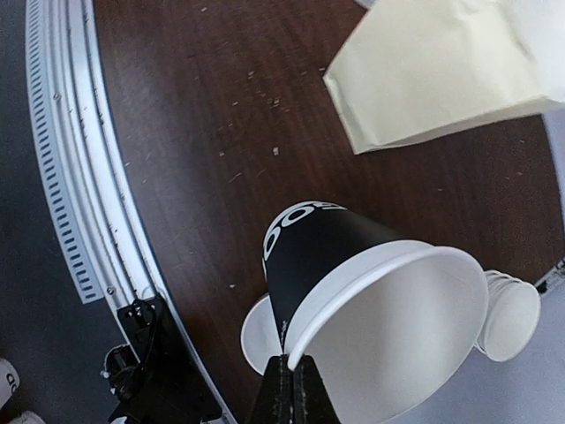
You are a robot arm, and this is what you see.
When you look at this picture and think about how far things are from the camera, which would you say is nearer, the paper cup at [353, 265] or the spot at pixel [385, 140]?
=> the paper cup at [353, 265]
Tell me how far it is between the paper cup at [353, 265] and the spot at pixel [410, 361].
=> 7.6 centimeters
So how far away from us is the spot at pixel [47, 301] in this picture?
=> 31.5 centimeters
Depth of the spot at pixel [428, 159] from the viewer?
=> 37.7 centimeters
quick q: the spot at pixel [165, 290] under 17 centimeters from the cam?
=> no
